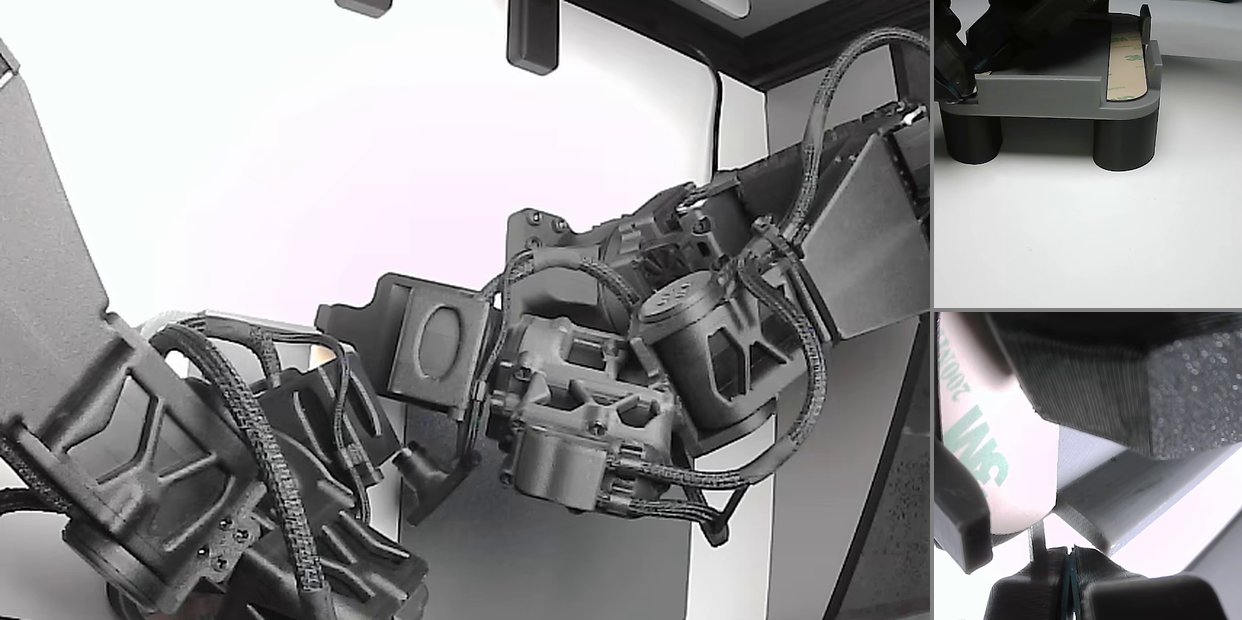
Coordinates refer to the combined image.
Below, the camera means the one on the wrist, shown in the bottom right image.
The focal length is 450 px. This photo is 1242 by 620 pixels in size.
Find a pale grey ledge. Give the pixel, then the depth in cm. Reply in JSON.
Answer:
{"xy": [1135, 498], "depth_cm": 12.6}

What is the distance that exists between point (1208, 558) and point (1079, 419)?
32.74 inches

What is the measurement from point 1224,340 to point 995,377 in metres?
0.05

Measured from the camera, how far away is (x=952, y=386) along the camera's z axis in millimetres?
72

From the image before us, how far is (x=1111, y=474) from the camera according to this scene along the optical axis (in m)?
0.13

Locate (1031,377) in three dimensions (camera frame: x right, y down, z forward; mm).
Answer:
(-8, -13, 64)

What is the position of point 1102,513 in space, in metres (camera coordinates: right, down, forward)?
(0.004, 0.013, 0.119)

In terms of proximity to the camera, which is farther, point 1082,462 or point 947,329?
point 1082,462

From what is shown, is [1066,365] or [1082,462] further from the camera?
[1082,462]

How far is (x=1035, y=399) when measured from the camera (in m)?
0.07

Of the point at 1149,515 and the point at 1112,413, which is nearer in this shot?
the point at 1112,413

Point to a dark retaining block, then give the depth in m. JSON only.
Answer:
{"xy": [946, 505], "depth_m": 0.063}

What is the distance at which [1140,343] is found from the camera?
4.8 centimetres

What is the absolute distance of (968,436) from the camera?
8.2cm

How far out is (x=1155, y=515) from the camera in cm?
12.8

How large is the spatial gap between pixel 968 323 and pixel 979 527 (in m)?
0.03

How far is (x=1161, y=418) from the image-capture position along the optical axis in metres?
0.06

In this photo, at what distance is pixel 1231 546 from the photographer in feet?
2.86
